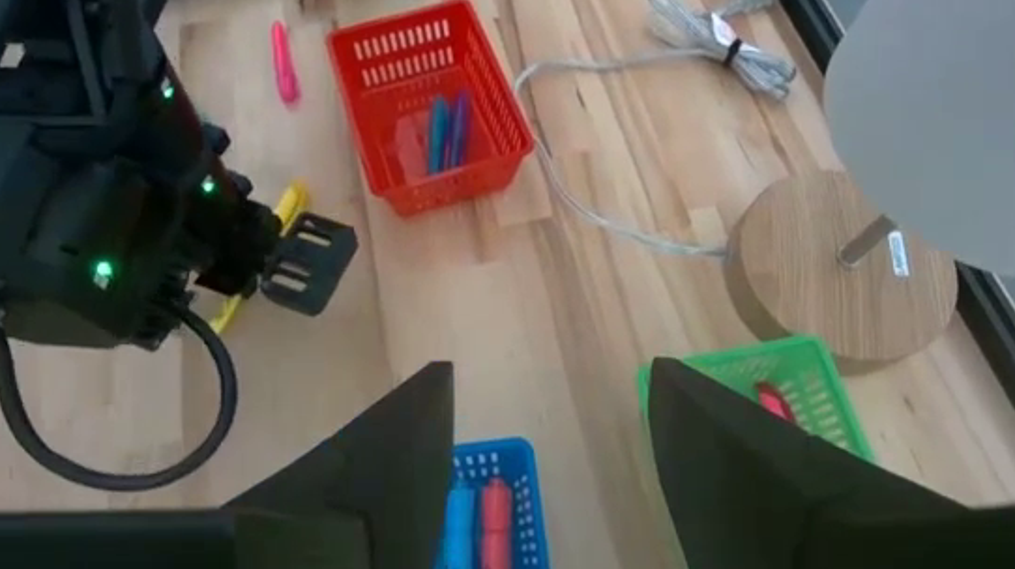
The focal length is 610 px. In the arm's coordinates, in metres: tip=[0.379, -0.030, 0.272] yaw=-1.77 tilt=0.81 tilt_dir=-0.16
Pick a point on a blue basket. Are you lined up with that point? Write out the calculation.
Blue basket: at (500, 457)
Going straight down, the gripper lands at: (532, 508)
Error right in the image ~ -0.017 m
Error up in the image ~ 0.028 m
Image right, in the arm's axes = (cos(yaw), sin(yaw)) = (cos(-1.77), sin(-1.77)) = (-0.198, -0.980)
Image up, in the arm's axes = (-sin(yaw), cos(yaw)) = (0.980, -0.198)
Move = error right * image right + error up * image up = -0.017 * (-0.198, -0.980) + 0.028 * (0.980, -0.198) = (0.031, 0.011) m
Target = tip + move = (0.379, -0.030) + (0.031, 0.011) = (0.410, -0.019) m
Length of the move = sqrt(0.031**2 + 0.011**2) = 0.033 m
Lined up (within 0.02 m)? 0.033 >= 0.02, so no
